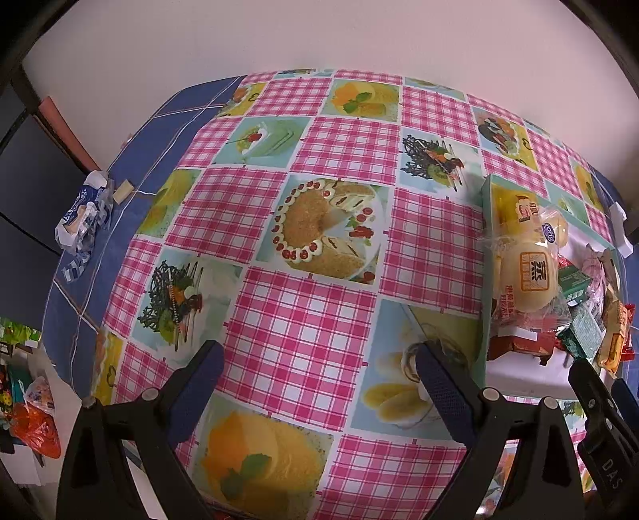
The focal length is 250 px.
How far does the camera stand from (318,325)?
8.08 inches

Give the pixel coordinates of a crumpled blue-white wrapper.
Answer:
(84, 212)

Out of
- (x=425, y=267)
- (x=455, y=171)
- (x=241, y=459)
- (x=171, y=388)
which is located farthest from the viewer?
(x=455, y=171)

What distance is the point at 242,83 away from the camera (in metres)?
0.38

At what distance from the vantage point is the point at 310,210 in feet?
0.81

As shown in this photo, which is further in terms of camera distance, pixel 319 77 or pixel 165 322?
pixel 319 77

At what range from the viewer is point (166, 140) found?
345 mm

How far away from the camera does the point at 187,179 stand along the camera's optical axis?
11.38 inches

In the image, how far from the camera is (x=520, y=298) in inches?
6.29

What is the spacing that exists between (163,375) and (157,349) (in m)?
0.03

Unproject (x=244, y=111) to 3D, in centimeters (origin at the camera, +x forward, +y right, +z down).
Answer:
(34.0, -12.7, -28.1)

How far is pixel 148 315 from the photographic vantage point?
22.2 cm

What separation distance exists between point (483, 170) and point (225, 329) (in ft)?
1.18

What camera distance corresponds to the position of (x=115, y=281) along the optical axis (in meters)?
0.24

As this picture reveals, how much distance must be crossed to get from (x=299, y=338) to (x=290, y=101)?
14.42 inches

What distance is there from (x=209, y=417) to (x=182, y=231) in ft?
0.67

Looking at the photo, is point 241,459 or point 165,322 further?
point 165,322

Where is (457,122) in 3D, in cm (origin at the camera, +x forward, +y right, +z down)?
(28.1, 21.6, -23.6)

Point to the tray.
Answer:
(519, 376)
